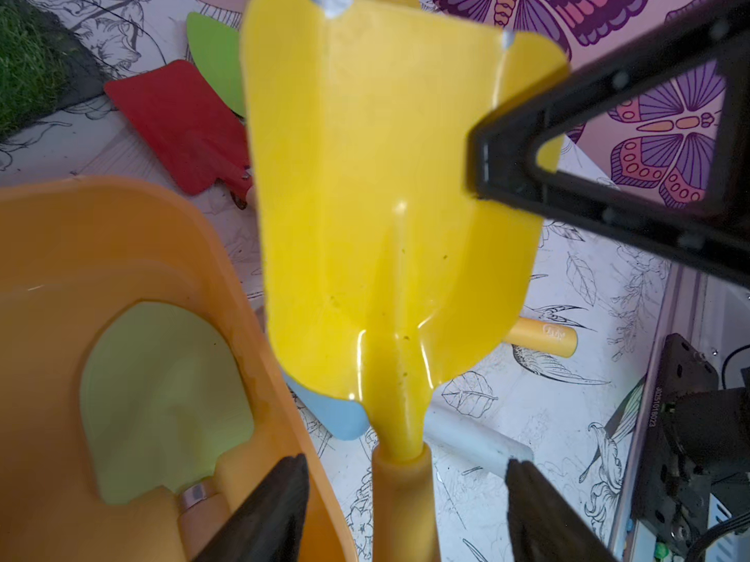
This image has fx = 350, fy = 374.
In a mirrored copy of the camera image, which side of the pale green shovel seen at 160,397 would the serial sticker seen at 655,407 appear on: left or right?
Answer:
left
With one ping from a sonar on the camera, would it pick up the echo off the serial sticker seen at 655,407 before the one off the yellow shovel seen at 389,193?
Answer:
no
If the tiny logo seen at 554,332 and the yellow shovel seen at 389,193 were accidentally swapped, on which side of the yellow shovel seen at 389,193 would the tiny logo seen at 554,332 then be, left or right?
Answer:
left
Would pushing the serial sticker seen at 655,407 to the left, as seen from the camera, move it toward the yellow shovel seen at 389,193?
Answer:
yes
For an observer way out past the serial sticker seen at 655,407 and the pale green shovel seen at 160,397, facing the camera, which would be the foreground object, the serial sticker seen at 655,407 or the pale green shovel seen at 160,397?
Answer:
the serial sticker
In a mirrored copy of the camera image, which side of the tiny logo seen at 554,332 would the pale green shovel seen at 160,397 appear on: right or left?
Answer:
right
